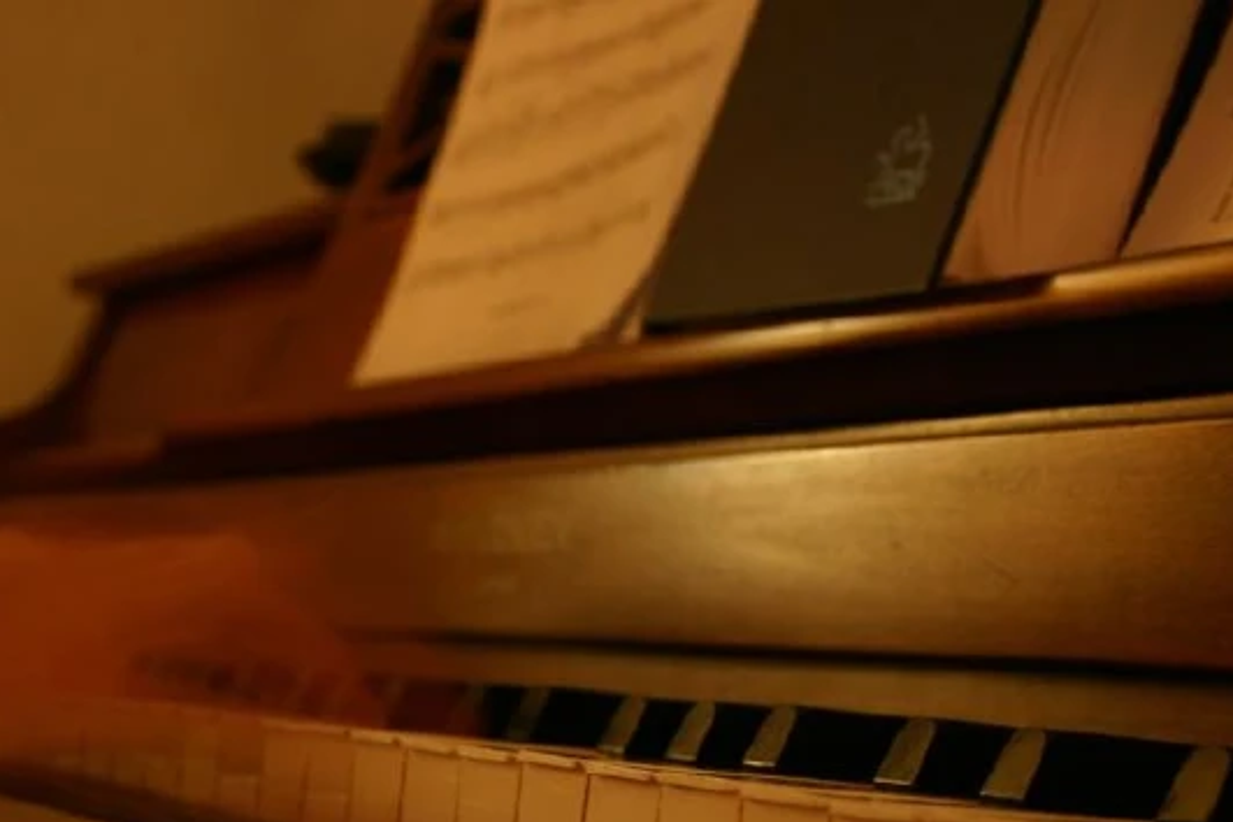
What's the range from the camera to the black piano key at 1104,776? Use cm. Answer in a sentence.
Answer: The black piano key at 1104,776 has a depth from the camera of 40.4 centimetres.
